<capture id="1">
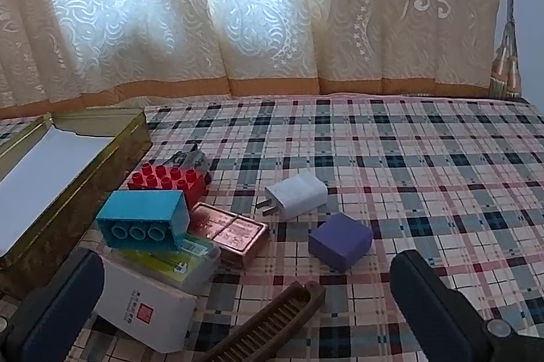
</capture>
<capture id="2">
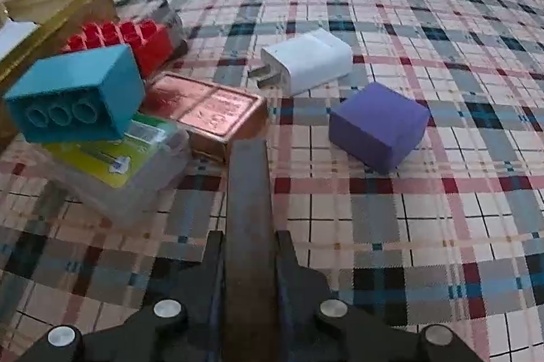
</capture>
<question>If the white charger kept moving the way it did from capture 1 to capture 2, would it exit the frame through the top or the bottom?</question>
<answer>The top.</answer>
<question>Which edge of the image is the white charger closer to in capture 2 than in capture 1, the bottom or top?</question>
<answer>Top.</answer>
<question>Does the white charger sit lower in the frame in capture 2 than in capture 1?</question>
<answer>No.</answer>
